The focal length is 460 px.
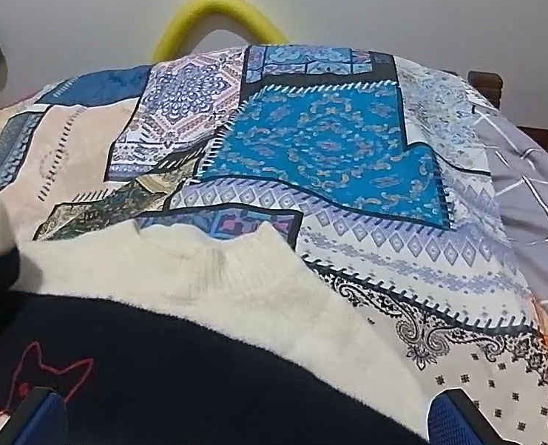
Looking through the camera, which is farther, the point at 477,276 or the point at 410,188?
the point at 410,188

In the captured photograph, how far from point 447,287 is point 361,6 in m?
1.225

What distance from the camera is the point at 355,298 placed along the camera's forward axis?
315 mm

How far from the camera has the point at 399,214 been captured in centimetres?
43.1

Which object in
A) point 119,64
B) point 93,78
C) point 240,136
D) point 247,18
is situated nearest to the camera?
point 240,136

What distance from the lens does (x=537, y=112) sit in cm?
146.5

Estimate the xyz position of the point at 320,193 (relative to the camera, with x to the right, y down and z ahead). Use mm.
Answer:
(45, -28, 438)

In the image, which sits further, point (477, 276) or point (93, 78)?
point (93, 78)

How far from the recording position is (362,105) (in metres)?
0.581

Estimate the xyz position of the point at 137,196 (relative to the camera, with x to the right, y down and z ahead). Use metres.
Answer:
(-0.155, -0.032, 0.509)

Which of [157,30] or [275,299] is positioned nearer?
[275,299]

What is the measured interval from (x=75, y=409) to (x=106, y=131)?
499 millimetres

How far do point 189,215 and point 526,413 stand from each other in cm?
31.9

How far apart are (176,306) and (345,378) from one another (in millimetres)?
116

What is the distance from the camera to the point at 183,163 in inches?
20.53

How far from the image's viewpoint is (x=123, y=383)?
24.2 centimetres

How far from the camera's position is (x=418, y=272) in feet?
1.227

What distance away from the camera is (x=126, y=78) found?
30.01 inches

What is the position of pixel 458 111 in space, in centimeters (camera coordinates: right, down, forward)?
(26.2, -16.1, 60.0)

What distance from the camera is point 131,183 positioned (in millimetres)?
531

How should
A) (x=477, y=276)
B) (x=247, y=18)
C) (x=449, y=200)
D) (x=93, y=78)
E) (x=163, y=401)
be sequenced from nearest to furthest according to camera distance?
(x=163, y=401), (x=477, y=276), (x=449, y=200), (x=93, y=78), (x=247, y=18)

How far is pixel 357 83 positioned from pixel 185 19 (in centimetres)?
97.2

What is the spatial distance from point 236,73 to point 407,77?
255 millimetres
